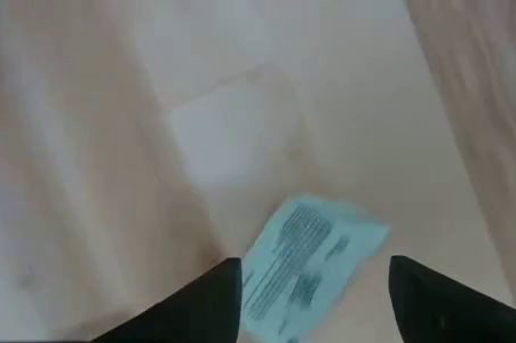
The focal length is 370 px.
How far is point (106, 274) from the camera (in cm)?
13.4
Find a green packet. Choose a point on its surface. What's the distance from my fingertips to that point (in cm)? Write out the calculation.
Where the fingertips would meet: at (319, 273), depth ≈ 11.0 cm
Green packet: at (319, 236), depth ≈ 12.3 cm
Forward = object depth − fingertip depth = 12.3 − 11.0 = 1.3 cm
Right of the fingertips ≈ 0.1 cm
Down from the fingertips ≈ -1.0 cm
Straight-line distance = √(forward² + right² + down²) = √(1.3² + 0.1² + (-1.0)²) = 1.6 cm
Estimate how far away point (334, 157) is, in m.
0.121
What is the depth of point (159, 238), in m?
0.131
